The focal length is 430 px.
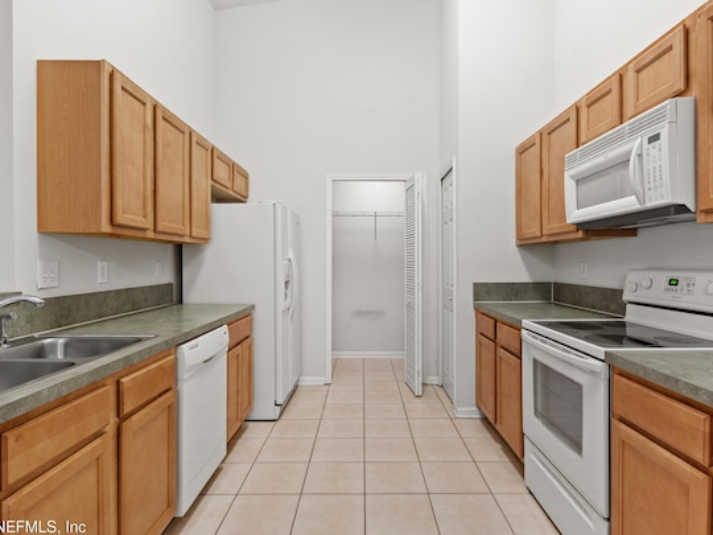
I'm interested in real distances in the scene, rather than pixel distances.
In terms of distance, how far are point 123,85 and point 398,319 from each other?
13.3ft

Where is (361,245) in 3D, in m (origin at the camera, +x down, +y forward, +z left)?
(-0.29, 5.45, -0.06)

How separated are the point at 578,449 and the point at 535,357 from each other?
1.69ft

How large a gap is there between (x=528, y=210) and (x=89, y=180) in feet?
8.74

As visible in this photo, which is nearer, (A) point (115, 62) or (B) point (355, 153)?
(A) point (115, 62)

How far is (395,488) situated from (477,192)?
222cm

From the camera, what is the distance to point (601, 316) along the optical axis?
2.51 m

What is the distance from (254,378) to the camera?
328 cm

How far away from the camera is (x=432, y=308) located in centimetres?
433

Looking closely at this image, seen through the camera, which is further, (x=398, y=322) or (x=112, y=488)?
(x=398, y=322)

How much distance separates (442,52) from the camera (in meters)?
4.22

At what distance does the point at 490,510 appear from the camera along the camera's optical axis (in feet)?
6.80

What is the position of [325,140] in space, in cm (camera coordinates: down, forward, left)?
(-129, 438, 31)

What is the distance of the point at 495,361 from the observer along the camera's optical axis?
2.83m

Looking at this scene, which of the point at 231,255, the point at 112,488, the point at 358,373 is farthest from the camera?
the point at 358,373

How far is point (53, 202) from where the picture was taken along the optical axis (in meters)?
1.90

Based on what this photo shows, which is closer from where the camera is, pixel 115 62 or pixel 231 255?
pixel 115 62

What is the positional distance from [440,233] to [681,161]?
2721 mm

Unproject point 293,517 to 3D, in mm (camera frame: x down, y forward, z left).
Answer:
(1196, 2046, 299)

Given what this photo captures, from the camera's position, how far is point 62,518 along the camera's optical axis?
1.21 metres

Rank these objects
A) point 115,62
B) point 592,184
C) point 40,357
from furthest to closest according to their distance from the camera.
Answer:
point 115,62, point 592,184, point 40,357

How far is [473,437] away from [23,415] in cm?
263

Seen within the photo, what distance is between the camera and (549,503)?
1.96 meters
